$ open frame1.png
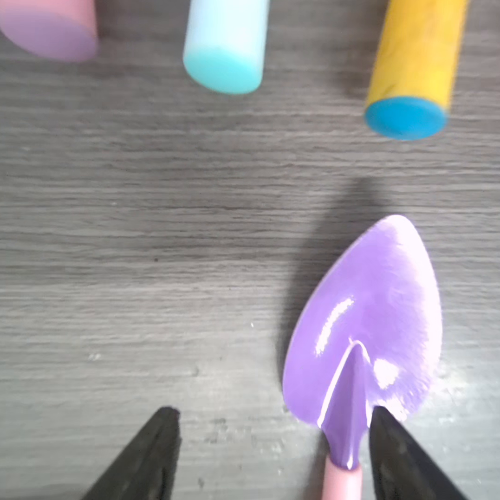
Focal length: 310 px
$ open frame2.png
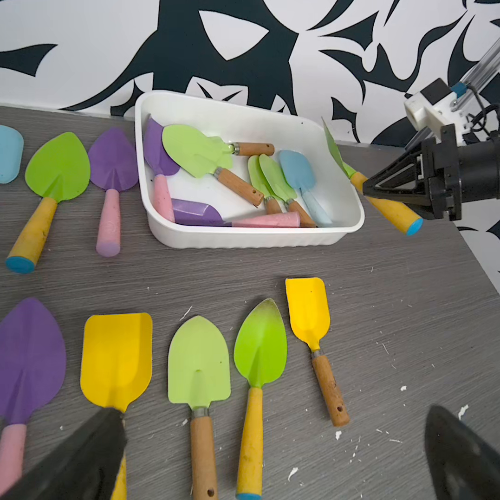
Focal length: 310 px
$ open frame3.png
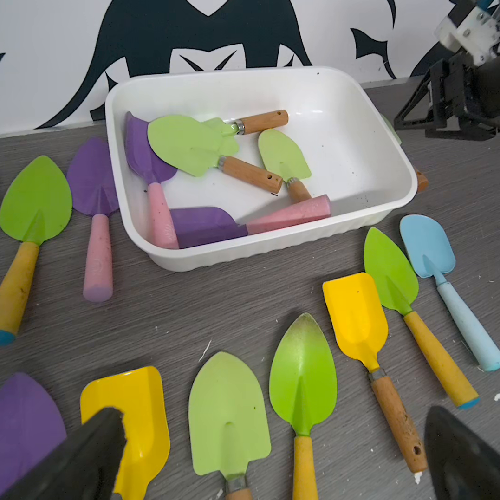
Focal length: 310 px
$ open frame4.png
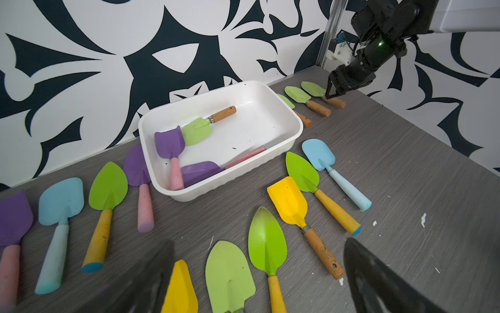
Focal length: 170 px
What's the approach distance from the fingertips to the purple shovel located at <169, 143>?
Roughly 33.1 cm.
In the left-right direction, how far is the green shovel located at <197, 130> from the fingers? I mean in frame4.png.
Left: 15.4 cm.
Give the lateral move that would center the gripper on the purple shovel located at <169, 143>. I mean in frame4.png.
Left: 21.1 cm.
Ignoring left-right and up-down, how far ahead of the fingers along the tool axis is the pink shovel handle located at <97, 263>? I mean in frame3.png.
Roughly 21.6 cm.
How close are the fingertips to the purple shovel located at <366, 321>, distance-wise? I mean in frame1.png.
Roughly 6.1 cm.
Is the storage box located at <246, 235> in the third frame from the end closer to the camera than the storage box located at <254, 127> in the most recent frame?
Yes.
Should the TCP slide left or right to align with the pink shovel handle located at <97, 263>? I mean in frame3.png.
Left.
